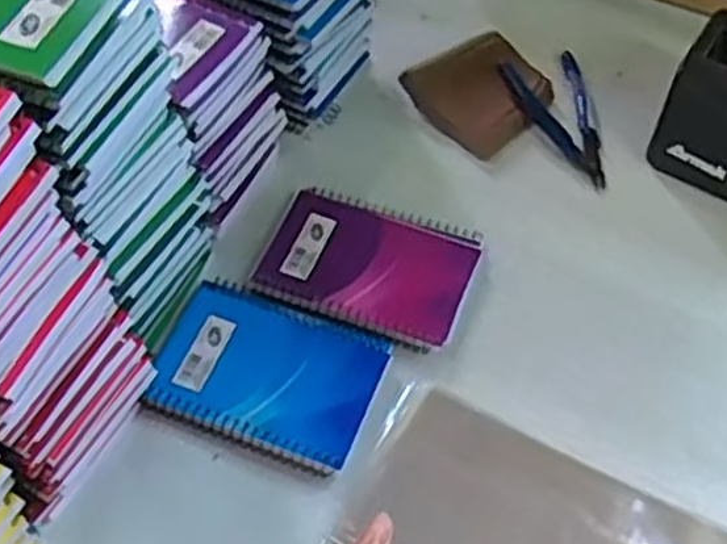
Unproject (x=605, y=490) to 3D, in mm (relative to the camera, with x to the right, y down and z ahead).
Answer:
(138, 125, 517)

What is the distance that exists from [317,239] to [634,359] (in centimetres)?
21.7

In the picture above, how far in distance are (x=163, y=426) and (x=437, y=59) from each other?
33.6 centimetres

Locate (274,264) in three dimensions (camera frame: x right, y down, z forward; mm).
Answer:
(-59, -5, 596)

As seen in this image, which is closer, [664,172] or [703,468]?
[703,468]

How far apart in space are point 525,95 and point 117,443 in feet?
1.209

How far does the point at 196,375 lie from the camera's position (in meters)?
0.548

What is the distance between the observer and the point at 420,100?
26.47 inches

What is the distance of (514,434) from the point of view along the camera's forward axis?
538 millimetres

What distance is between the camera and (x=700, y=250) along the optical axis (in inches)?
24.25

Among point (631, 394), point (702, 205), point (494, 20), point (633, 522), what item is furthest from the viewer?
point (494, 20)

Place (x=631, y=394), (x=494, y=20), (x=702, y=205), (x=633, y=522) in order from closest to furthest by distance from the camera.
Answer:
(x=633, y=522) < (x=631, y=394) < (x=702, y=205) < (x=494, y=20)

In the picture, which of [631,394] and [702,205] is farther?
[702,205]

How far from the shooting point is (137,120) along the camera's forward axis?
1.535ft

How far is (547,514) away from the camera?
510mm

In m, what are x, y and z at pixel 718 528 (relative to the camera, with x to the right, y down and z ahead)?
(0.196, 0.142, 0.501)

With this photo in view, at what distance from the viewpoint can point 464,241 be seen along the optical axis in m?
0.609

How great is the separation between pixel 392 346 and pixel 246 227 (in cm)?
13.7

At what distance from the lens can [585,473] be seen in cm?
52.4

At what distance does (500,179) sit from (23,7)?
34.7 centimetres

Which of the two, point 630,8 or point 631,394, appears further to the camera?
point 630,8

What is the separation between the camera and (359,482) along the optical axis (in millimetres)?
513

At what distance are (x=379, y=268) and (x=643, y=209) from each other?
19.4 cm
